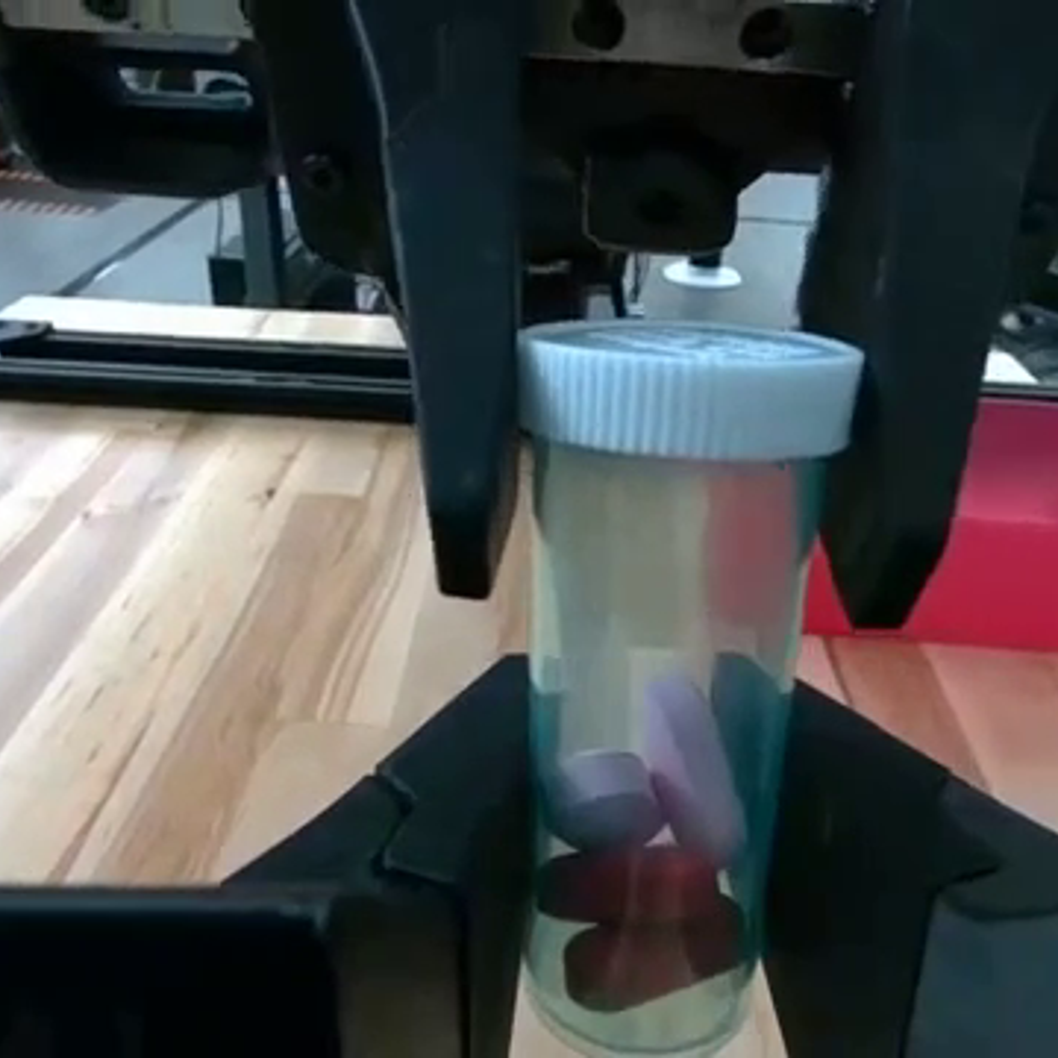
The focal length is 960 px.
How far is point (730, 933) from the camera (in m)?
0.09
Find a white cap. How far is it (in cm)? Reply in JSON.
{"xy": [645, 386], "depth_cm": 7.3}
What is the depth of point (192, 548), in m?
0.46
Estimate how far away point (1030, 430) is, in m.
0.48
